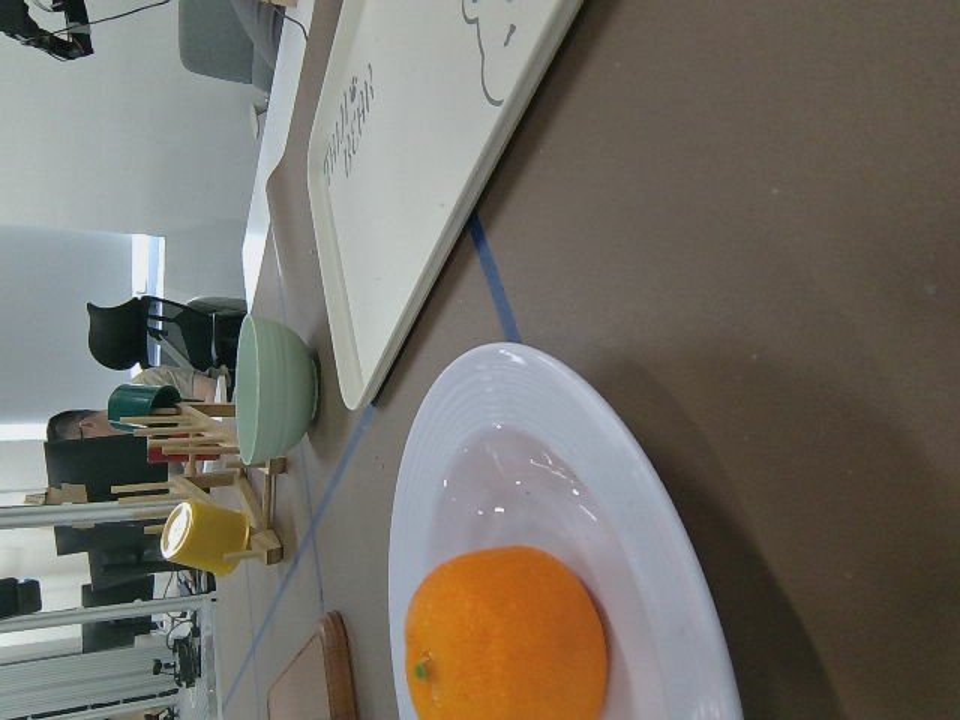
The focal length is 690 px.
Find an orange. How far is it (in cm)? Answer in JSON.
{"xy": [504, 630], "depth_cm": 20.3}
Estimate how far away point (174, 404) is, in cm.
91.6
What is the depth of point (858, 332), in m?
0.16
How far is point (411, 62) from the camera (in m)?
0.41
